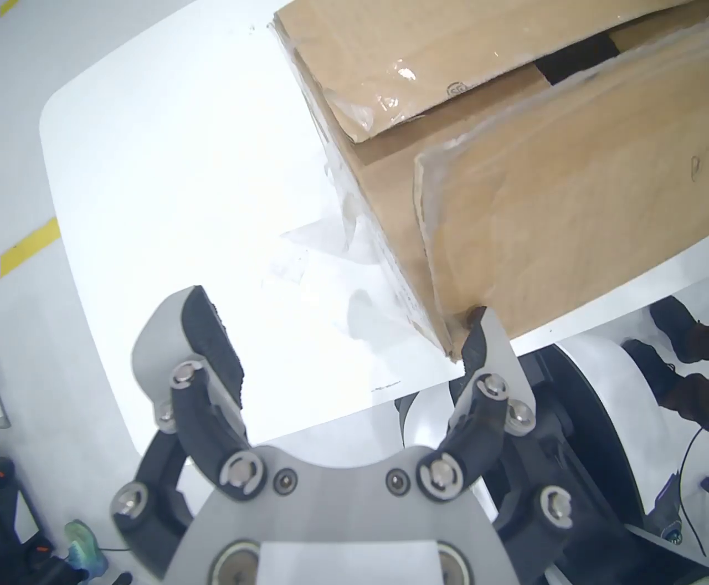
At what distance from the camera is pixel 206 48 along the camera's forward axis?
12.85 inches

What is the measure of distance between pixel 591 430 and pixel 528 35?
78.0 cm

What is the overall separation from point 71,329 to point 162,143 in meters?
1.173

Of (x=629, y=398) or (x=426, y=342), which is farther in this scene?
(x=629, y=398)

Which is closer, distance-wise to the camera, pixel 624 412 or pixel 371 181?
pixel 371 181

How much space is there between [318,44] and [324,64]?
0.63 inches

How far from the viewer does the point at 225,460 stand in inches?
2.44

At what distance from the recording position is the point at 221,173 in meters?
0.329

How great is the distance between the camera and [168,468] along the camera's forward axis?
7.2 centimetres

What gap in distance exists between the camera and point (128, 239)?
346 millimetres

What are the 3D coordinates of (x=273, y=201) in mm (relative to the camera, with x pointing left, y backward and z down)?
(88, -323, -114)

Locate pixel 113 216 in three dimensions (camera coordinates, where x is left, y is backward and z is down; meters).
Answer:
(0.319, -0.348, -0.107)

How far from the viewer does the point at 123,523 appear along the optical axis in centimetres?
6.0

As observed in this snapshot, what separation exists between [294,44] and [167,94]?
30.5 centimetres

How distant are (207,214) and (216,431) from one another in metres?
0.331

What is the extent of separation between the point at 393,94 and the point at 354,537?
0.564 feet

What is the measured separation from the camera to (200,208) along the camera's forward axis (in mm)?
333

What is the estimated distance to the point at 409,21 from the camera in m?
0.134

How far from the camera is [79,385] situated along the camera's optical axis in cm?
102.4

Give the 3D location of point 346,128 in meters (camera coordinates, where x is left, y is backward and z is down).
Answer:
(-0.001, -0.131, -0.083)

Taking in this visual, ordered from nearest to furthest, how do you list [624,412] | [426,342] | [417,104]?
[417,104]
[426,342]
[624,412]

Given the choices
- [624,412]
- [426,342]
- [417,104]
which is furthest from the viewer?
[624,412]
